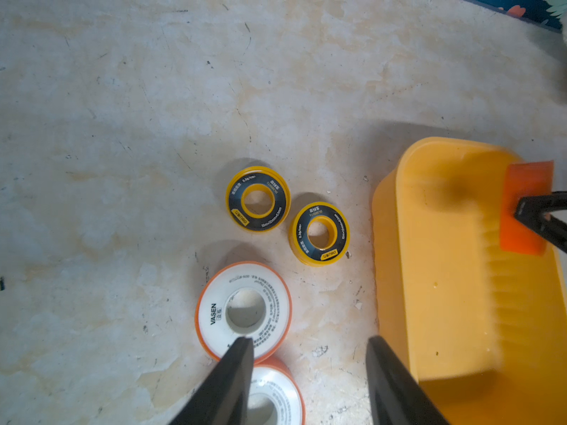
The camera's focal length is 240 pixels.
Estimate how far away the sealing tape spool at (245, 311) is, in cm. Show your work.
Physical span: about 7.1 cm
Edge pixels: (196, 307), (291, 315)
Span in the image = sqrt((291 - 196)^2 + (315 - 307)^2) = 95 px
Distance from the camera = focal length * physical span / span in the image = 240 * 7.1 / 95 = 17.9 cm
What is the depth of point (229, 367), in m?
0.067
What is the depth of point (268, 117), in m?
0.244
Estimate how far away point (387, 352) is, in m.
0.082
